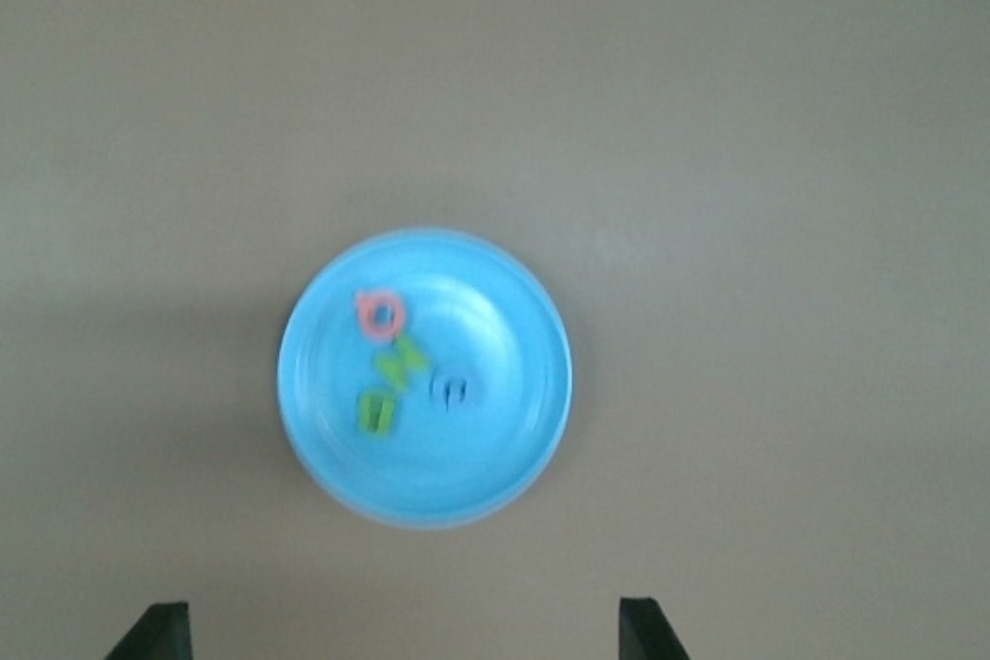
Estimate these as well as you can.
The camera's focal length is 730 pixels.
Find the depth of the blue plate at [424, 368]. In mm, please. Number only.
506
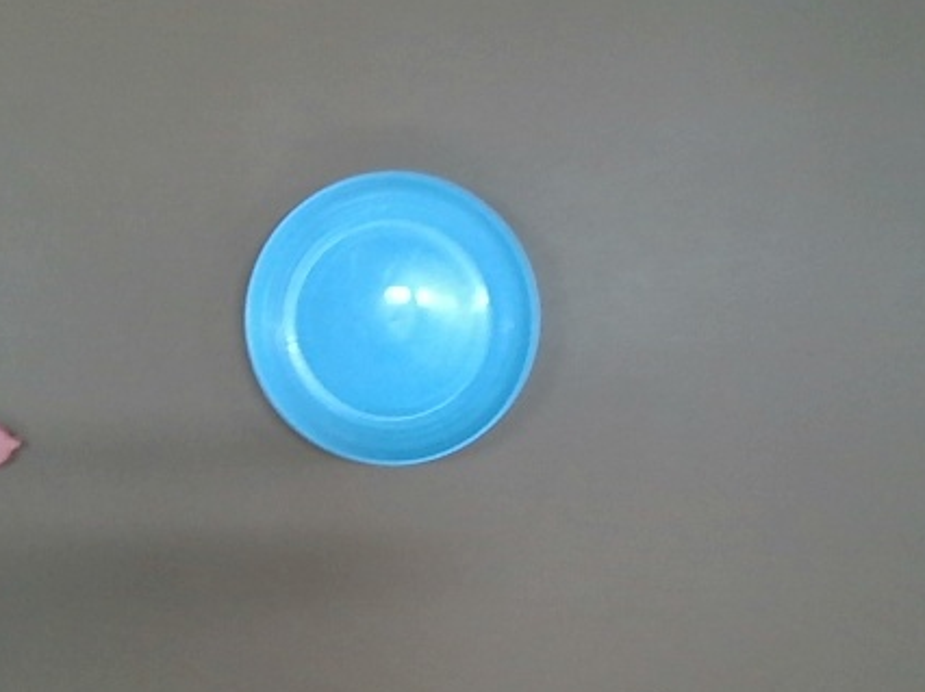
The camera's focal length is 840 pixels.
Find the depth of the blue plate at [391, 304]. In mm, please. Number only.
586
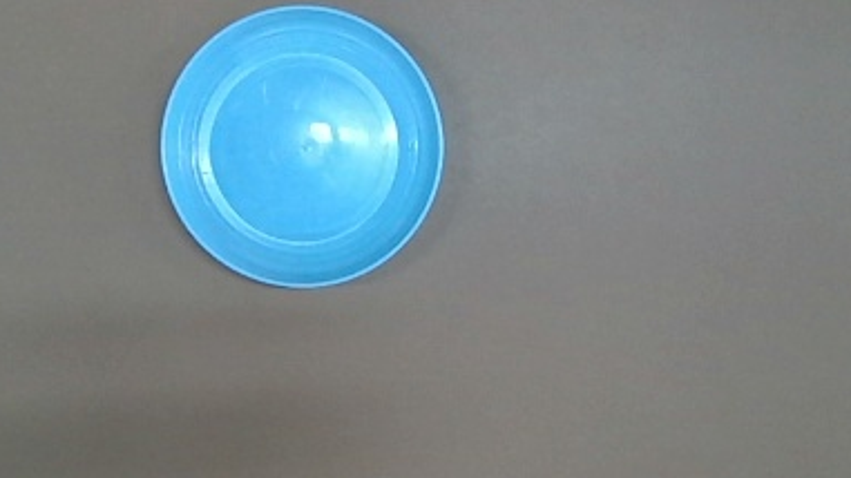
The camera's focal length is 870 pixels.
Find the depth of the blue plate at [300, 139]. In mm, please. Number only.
625
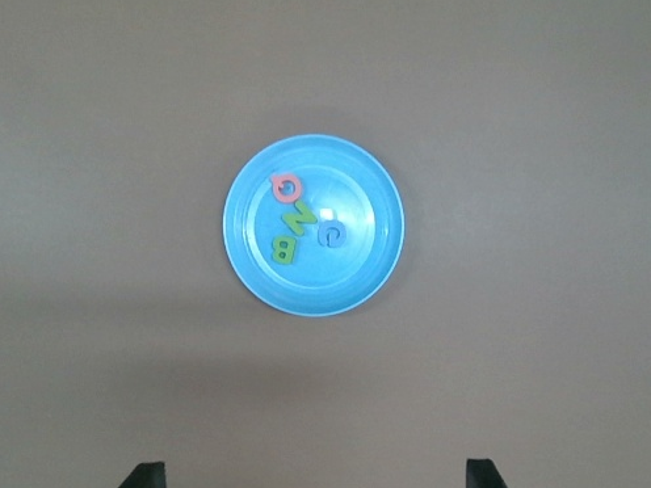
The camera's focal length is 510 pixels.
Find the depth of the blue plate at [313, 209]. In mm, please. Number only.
571
